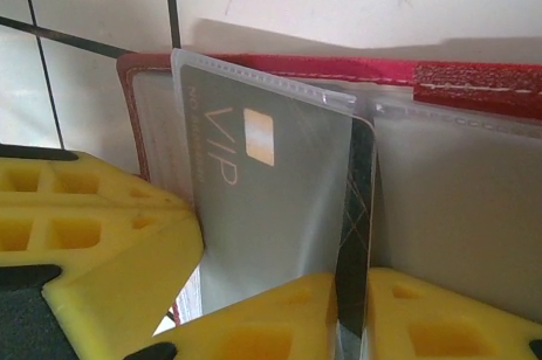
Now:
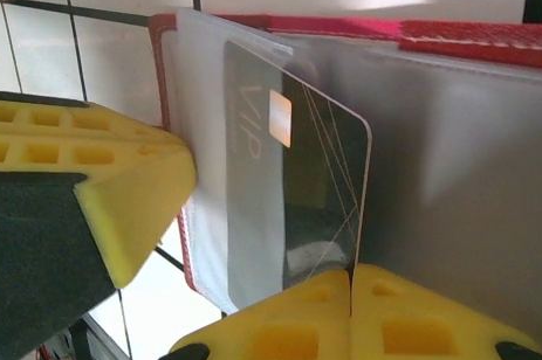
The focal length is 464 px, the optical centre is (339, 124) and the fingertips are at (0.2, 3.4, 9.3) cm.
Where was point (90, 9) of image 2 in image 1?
[58, 33]
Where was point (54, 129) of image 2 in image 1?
[30, 195]
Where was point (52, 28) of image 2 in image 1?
[18, 49]
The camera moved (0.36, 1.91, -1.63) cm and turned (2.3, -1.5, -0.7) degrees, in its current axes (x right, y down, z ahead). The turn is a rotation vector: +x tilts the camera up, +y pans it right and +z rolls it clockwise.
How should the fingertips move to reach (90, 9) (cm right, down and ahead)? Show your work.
Same point in image 1: (58, 33)
Lens distortion: small
Without the rotation = (58, 33) rotated by (-2.3, 1.5, 0.7) degrees = (77, 50)
Parallax in y = 50 - 9 = 41 px
Pixels from centre = 50 - 124 = -74 px
Depth = (focal length * move down - pixels from centre * move ahead) / parallax = (464 * 1.91 - (-74) * (-1.63)) / 41 = (886.24 - 120.62) / 41 = 765.62 / 41 = 18.7 cm
Right of the camera = (x - centre x) * depth / focal length = (90 - 339) * 18.7 / 464 = -10.0 cm
Down from the camera = (y - centre y) * depth / focal length = (9 - 124) * 18.7 / 464 = -4.6 cm
Offset = (right, down, depth) - fingertips = (-10.0, -4.6, 18.7) - (0.2, 3.4, 9.3) = (-10.2, -8.0, 9.4) cm
Between the fingers? no
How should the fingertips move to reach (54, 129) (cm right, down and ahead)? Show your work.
Same point in image 1: (30, 195)
Lens distortion: small
Without the rotation = (30, 195) rotated by (-2.3, 1.5, 0.7) degrees = (44, 209)
Parallax in y = 209 - 129 = 80 px
Pixels from centre = 209 - 124 = 85 px
Depth = (focal length * move down - pixels from centre * move ahead) / parallax = (464 * 1.91 - 85 * (-1.63)) / 80 = (886.24 - (-138.55)) / 80 = 1024.79 / 80 = 12.8 cm
Right of the camera = (x - centre x) * depth / focal length = (54 - 339) * 12.8 / 464 = -7.9 cm
Down from the camera = (y - centre y) * depth / focal length = (129 - 124) * 12.8 / 464 = 0.1 cm
Offset = (right, down, depth) - fingertips = (-7.9, 0.1, 12.8) - (0.2, 3.4, 9.3) = (-8.1, -3.3, 3.5) cm
Between the fingers? no
